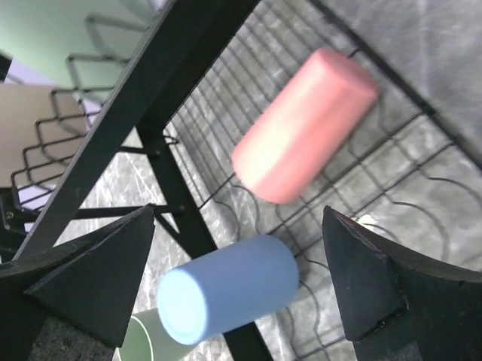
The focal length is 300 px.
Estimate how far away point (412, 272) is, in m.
0.07
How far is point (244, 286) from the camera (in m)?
0.25
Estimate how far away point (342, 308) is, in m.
0.12
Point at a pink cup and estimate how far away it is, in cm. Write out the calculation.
Location: (302, 129)
Edges: (251, 190), (356, 64)
Span in the image = √((356 - 251)² + (190 - 64)²) = 164 px
Actual span ≈ 14.2 cm
Depth = focal length × actual span / span in the image = 300 × 14.2 / 164 = 26.0 cm
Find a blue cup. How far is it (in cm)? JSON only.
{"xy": [246, 280], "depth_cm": 25.6}
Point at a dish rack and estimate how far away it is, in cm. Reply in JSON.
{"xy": [404, 176], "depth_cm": 28.0}
